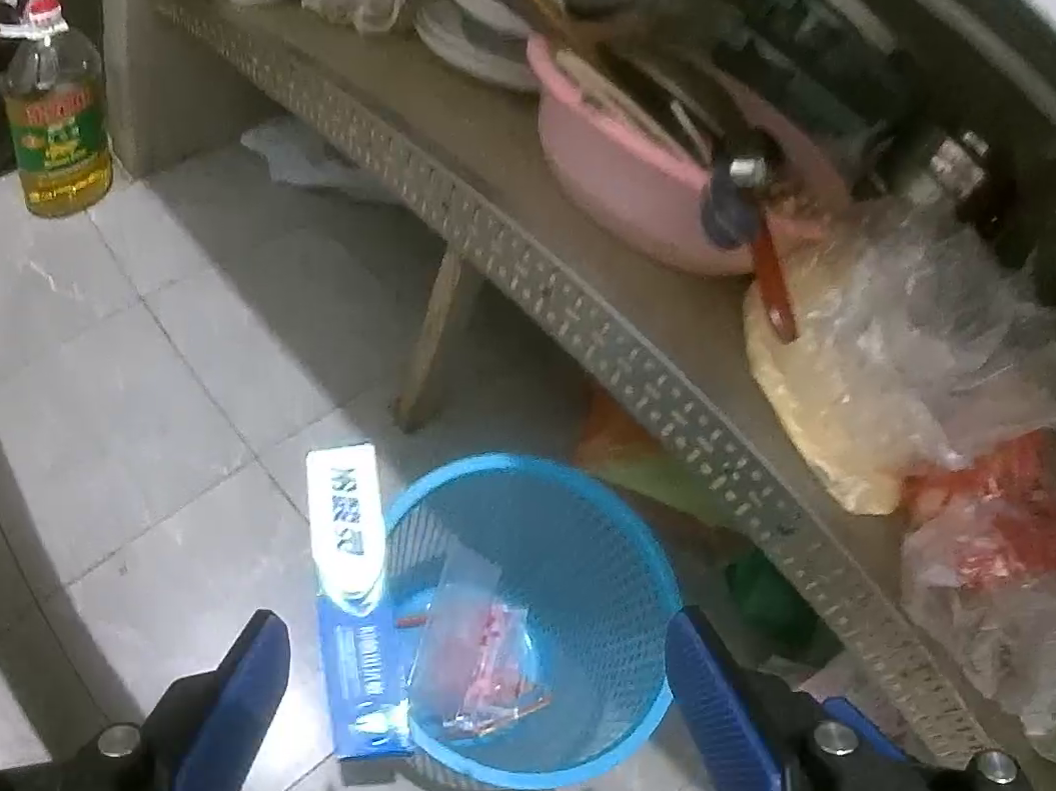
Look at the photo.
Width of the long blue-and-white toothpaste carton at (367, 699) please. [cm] 4.9 cm.
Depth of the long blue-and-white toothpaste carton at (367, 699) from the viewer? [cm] 36.9 cm.
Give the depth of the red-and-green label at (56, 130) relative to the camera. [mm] 626 mm.
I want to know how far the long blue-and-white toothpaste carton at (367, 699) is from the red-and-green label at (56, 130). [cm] 86.3 cm.
